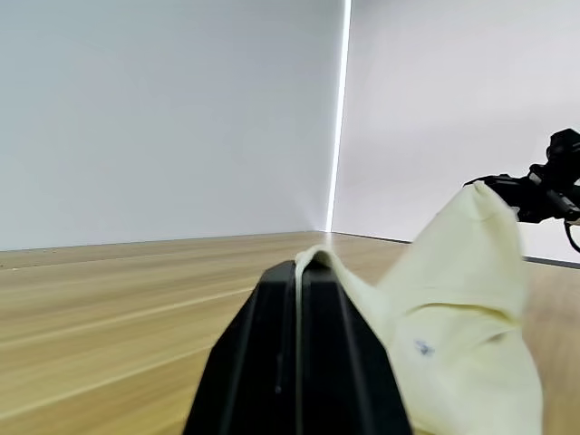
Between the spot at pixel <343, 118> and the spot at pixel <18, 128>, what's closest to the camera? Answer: the spot at pixel <18, 128>
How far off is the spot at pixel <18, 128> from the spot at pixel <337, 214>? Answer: 91 cm
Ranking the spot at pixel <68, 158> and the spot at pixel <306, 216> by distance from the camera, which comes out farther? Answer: the spot at pixel <306, 216>
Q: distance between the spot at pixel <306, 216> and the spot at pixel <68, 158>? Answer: 68 cm
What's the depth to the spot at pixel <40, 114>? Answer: 49 cm
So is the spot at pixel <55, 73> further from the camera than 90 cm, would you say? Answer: no
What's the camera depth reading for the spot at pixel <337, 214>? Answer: 110 cm
